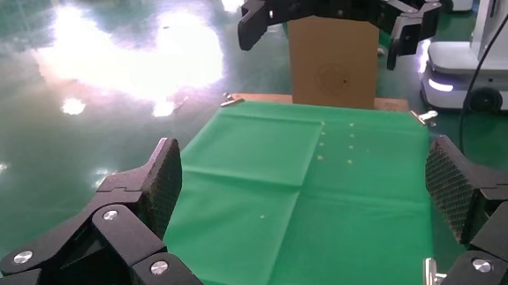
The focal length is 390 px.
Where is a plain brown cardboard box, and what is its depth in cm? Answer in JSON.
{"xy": [333, 42], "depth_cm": 164.6}
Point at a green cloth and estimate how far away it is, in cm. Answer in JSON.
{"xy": [301, 217], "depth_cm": 76.1}
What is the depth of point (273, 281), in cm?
64.3
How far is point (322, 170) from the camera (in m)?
0.880
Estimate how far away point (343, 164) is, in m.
0.896
